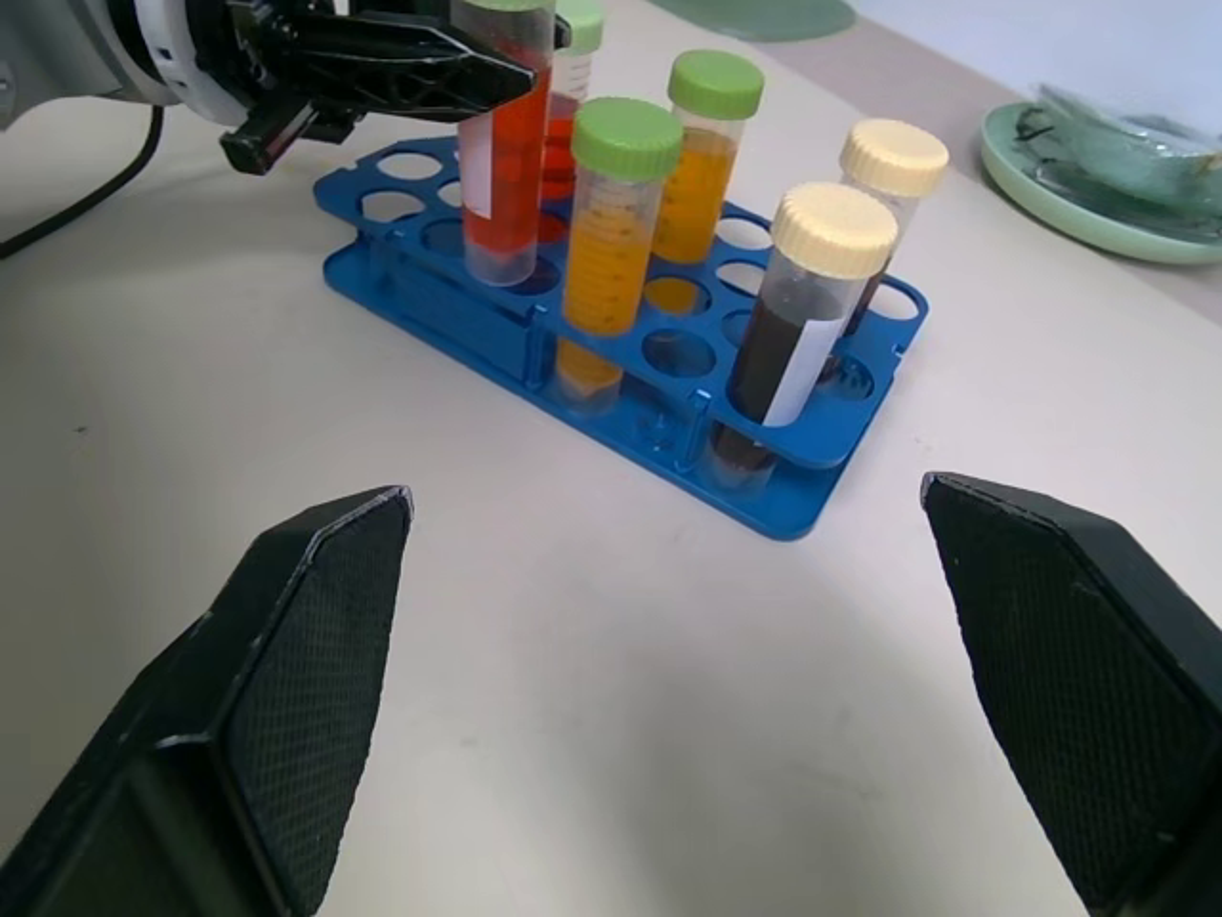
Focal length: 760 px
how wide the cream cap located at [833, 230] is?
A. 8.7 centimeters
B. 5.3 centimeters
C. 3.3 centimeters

C

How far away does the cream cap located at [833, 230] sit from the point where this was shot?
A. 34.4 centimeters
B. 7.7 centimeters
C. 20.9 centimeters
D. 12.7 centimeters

C

